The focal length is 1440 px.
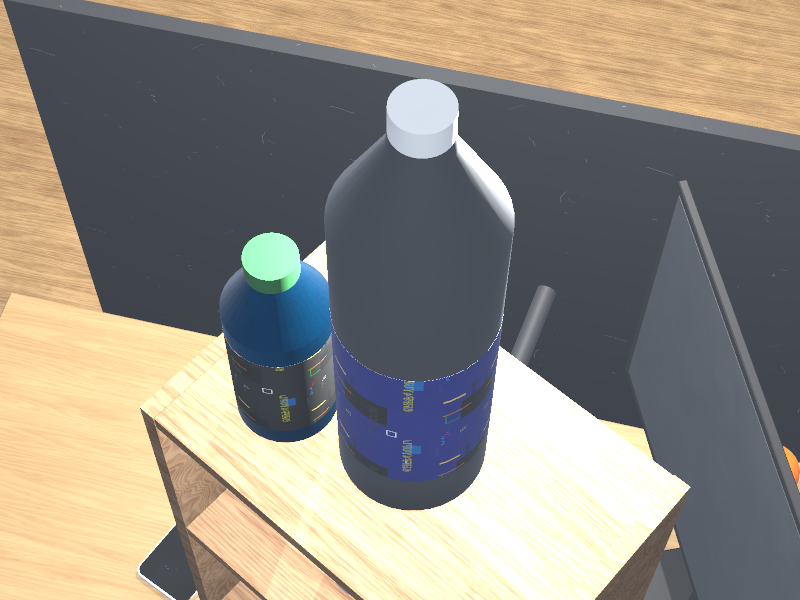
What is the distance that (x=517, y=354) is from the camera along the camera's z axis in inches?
63.02

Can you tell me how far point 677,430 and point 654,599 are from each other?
252 mm

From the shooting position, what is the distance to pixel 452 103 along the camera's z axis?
59.8cm

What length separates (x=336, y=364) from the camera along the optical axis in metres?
0.751

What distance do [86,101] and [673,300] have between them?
75.3 centimetres

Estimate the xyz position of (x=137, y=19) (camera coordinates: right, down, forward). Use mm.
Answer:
(-280, -299, 1534)

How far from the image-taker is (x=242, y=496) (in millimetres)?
844

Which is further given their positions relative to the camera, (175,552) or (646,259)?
(646,259)

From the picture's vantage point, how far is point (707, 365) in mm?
1217

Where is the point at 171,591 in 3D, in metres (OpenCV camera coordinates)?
(-0.239, 0.305, 1.504)

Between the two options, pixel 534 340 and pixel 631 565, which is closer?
pixel 631 565

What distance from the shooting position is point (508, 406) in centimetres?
87.4

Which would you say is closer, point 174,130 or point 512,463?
point 512,463

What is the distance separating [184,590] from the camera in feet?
4.937

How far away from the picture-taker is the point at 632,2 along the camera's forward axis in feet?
9.761

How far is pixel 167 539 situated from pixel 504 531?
77.9 cm

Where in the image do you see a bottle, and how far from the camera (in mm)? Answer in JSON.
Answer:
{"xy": [416, 303], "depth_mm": 645}

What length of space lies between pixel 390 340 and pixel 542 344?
121.2cm
